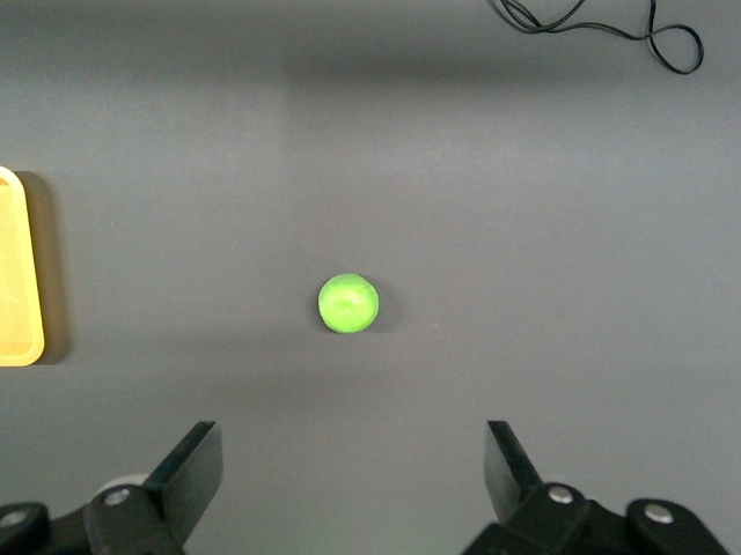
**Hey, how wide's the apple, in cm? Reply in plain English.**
Around 7.4 cm across.

